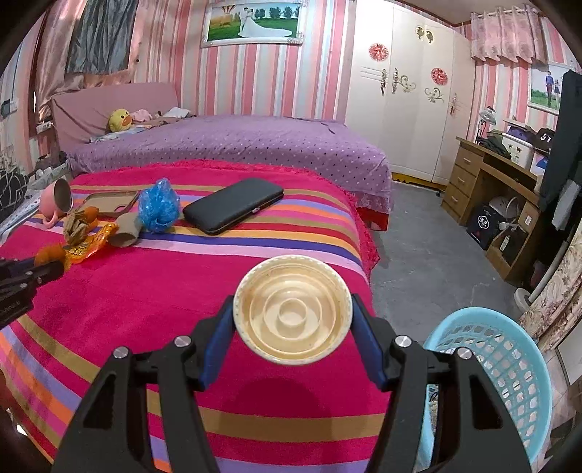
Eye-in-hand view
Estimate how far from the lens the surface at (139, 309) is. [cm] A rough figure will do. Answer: From the viewpoint of this photo, the surface at (139, 309) is 17 cm away.
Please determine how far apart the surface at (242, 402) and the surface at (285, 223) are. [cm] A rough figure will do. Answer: A string stretched from the surface at (242, 402) to the surface at (285, 223) would measure 23 cm.
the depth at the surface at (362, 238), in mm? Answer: Looking through the camera, the surface at (362, 238) is about 425 mm away.
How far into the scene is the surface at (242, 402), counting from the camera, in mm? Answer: The camera is separated from the surface at (242, 402) by 120 mm.
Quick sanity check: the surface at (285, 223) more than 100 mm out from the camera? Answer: Yes.
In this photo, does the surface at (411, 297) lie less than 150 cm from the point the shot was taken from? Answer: Yes.
